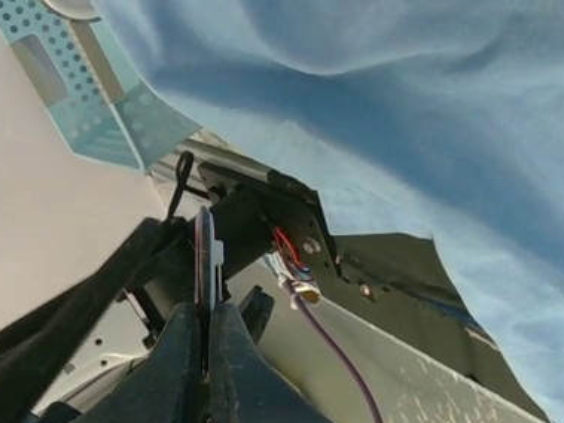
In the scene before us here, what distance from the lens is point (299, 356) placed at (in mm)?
747

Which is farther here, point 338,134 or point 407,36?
point 338,134

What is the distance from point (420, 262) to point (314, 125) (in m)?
0.185

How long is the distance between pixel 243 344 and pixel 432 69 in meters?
0.174

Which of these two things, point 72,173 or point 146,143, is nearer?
point 146,143

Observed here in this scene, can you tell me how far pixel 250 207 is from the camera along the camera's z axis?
55.1 centimetres

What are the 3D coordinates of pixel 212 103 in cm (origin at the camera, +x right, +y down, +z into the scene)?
(-2.9, -4.3, 26.0)

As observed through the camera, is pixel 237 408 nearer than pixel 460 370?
Yes

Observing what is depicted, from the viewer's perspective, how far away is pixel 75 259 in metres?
0.816

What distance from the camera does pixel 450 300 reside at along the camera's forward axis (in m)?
0.411

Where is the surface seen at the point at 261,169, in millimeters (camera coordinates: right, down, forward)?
(-19, -35, 544)

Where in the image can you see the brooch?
[206,259]

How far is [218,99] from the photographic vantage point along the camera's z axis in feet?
0.854

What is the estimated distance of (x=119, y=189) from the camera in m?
0.832

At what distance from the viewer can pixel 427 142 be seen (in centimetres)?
27.2

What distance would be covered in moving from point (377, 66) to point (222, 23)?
62 mm

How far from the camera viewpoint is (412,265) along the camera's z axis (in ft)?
1.402

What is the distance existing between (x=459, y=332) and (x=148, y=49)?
27.5 centimetres
